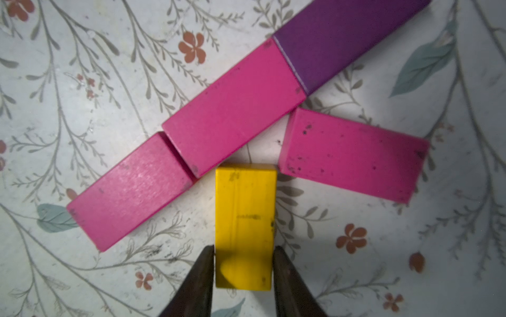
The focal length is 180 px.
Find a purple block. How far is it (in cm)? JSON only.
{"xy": [342, 38], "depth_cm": 7.4}
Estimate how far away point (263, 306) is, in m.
0.108
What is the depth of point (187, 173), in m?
0.084
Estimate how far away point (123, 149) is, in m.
0.098
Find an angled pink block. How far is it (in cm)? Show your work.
Location: (353, 153)
Opposite edges: (345, 188), (361, 123)
Size in pixels = √((361 - 345)² + (188 - 123)²) = 67 px
True size ≈ 2.9 cm
Distance from the camera = focal length · true size / size in pixels = 180 · 2.9 / 67 = 7.8 cm
